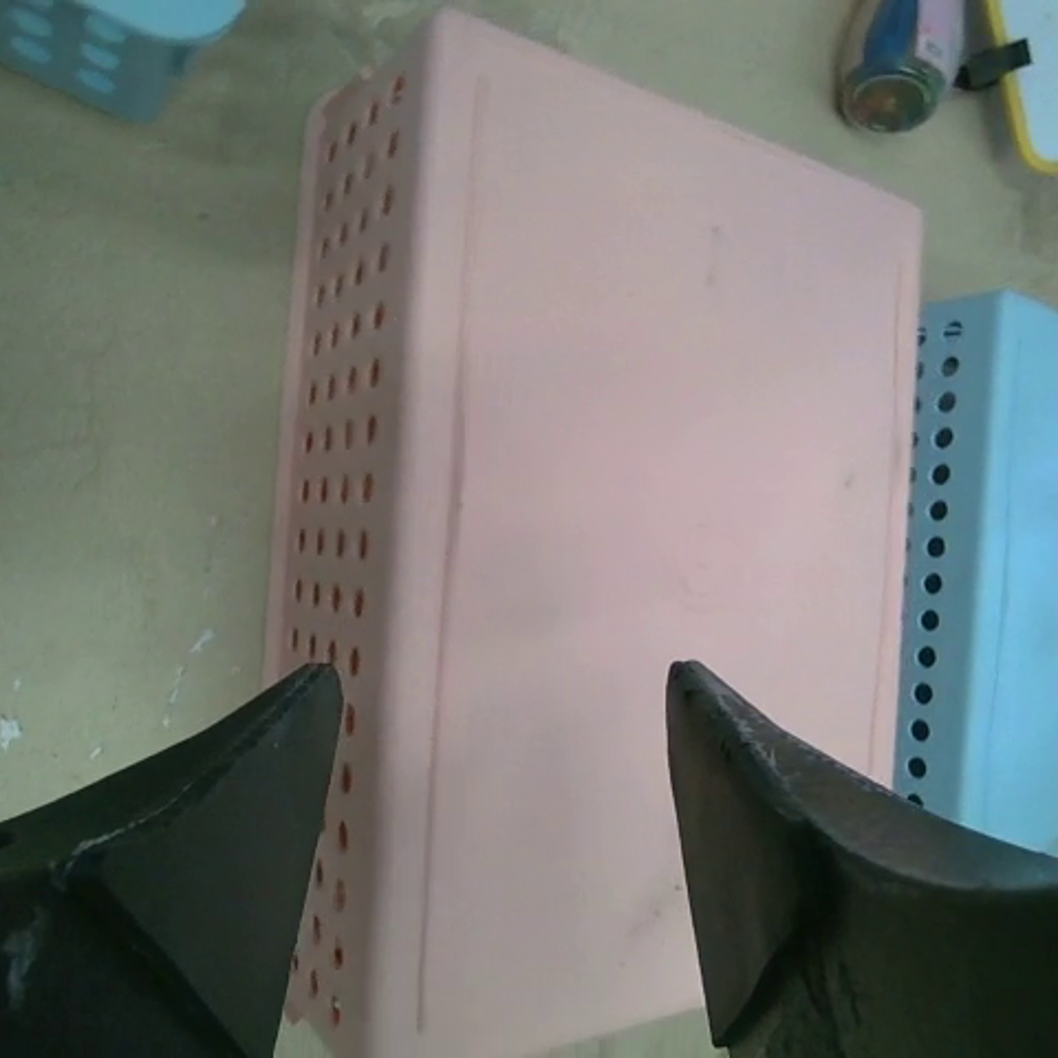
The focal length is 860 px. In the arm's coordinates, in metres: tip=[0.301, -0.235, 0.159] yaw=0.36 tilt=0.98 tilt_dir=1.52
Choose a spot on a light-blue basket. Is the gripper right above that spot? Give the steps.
Light-blue basket: at (113, 54)
Going straight down, the gripper lands at: (366, 647)
Offset right in the image: about -0.057 m
Offset up in the image: about 0.142 m
Image right, in the arm's axes = (cos(yaw), sin(yaw)) = (cos(0.36), sin(0.36)) = (0.936, 0.352)
Image up, in the arm's axes = (-sin(yaw), cos(yaw)) = (-0.352, 0.936)
Move = offset right * image right + offset up * image up = -0.057 * (0.936, 0.352) + 0.142 * (-0.352, 0.936) = (-0.103, 0.113) m
New position = tip + move = (0.301, -0.235) + (-0.103, 0.113) = (0.198, -0.122) m
Length of the move = sqrt((-0.103)^2 + 0.113^2) = 0.153 m
Lined up (within 0.02 m)? 0.153 >= 0.02, so no
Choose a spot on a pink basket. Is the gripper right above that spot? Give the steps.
Pink basket: at (605, 340)
Going straight down, the gripper lands at: (366, 647)
Offset right in the image: about 0.061 m
Offset up in the image: about 0.080 m
Image right, in the arm's axes = (cos(yaw), sin(yaw)) = (cos(0.36), sin(0.36)) = (0.936, 0.352)
Image up, in the arm's axes = (-sin(yaw), cos(yaw)) = (-0.352, 0.936)
Move = offset right * image right + offset up * image up = 0.061 * (0.936, 0.352) + 0.080 * (-0.352, 0.936) = (0.029, 0.096) m
New position = tip + move = (0.301, -0.235) + (0.029, 0.096) = (0.330, -0.139) m
Length of the move = sqrt(0.029^2 + 0.096^2) = 0.100 m
Lined up (within 0.02 m)? 0.100 >= 0.02, so no
